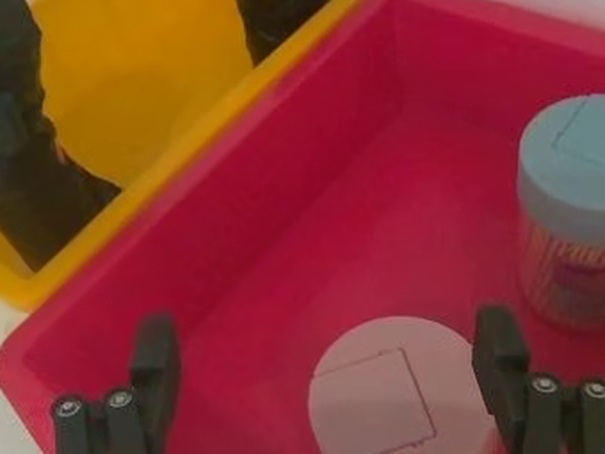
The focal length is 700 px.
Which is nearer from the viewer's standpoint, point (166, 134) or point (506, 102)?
point (506, 102)

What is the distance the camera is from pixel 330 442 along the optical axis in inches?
7.23

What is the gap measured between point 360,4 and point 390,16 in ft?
0.051

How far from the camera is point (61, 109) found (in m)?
0.420

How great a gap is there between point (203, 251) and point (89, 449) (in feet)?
0.513

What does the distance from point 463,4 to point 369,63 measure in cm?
5.0

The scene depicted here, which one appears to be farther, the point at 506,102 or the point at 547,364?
the point at 506,102

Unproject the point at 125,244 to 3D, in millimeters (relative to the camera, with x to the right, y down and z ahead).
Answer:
(-66, 7, 261)

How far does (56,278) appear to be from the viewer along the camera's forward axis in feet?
0.837

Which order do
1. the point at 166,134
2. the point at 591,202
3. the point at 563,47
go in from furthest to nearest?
1. the point at 166,134
2. the point at 563,47
3. the point at 591,202

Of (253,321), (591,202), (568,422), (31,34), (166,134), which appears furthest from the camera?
(166,134)

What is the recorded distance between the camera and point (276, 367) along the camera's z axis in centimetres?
29.5

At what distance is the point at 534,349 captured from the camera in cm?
27.2

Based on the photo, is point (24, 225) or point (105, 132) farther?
point (105, 132)

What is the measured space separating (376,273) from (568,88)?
0.112m

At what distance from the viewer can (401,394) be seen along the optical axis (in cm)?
18.7

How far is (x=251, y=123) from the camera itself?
0.943 feet

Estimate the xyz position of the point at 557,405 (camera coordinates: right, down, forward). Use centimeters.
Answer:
(5.3, 3.7, 14.6)

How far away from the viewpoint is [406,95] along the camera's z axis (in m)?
0.355

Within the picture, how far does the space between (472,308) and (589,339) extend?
0.151ft

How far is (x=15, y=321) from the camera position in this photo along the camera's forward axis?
1.115 ft

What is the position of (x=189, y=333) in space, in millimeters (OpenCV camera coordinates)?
(-50, 47, 309)

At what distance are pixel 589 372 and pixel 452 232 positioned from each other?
0.083m
